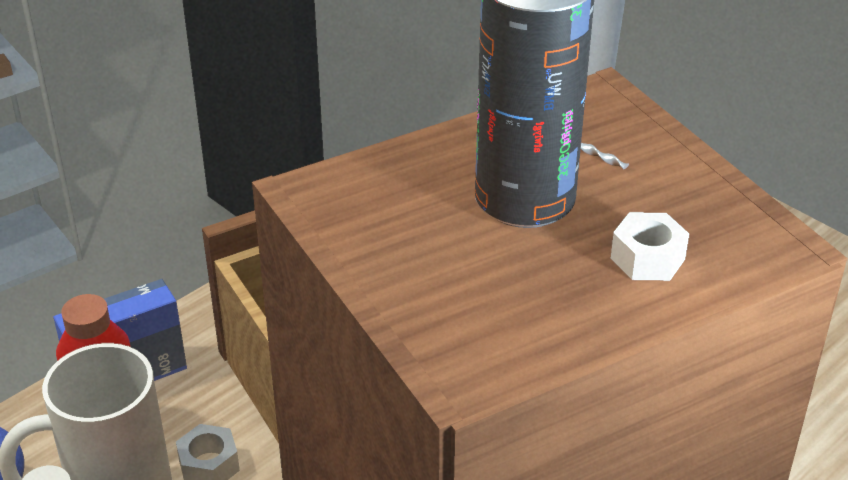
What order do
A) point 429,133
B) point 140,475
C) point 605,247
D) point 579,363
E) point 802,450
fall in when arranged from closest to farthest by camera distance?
point 579,363
point 605,247
point 429,133
point 140,475
point 802,450

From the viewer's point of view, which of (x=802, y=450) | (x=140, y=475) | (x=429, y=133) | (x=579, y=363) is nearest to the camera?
(x=579, y=363)

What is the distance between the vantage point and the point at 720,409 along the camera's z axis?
0.69m

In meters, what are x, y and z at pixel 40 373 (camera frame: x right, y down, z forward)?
(-0.665, 0.231, 2.320)

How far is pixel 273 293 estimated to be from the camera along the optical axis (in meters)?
0.75

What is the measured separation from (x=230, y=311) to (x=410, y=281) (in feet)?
1.02

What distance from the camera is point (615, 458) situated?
0.66 metres

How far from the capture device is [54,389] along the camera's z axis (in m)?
0.85

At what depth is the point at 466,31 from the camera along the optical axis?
3199mm

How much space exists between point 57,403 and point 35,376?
152.6 cm

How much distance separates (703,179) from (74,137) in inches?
91.72

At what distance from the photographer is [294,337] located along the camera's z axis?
0.74 meters

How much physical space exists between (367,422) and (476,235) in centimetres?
11.0

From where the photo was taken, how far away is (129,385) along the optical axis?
88.4cm

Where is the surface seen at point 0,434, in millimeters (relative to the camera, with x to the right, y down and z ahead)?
(-282, 129, 891)

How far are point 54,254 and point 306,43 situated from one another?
69.3 centimetres

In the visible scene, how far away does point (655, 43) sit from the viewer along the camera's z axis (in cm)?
315.8

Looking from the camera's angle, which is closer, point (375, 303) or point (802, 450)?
point (375, 303)

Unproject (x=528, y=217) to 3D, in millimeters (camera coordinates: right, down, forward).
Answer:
(53, -11, 680)

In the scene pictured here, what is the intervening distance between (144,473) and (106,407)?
6.3cm

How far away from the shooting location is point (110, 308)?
0.96 meters

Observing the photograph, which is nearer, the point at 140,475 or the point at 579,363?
the point at 579,363
